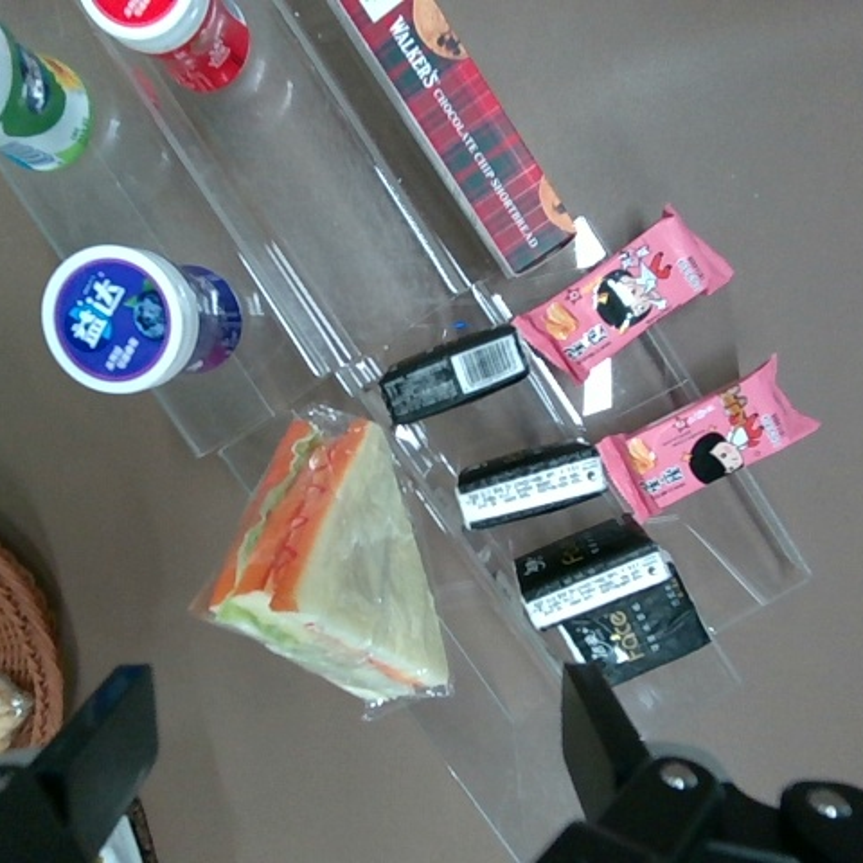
Hauling the blue-capped bottle at (121, 322) over to the sandwich at (328, 567), which side of the blue-capped bottle at (121, 322) is the leading side, right or left?
right
Which piece, right or left, would the sandwich at (328, 567) land in if the picture were sliced top to bottom at a point between the blue-capped bottle at (121, 322) and the sandwich at (328, 567)?
right
Viewed upside down, would the blue-capped bottle at (121, 322) look lower in the photo than the sandwich at (328, 567)?
yes
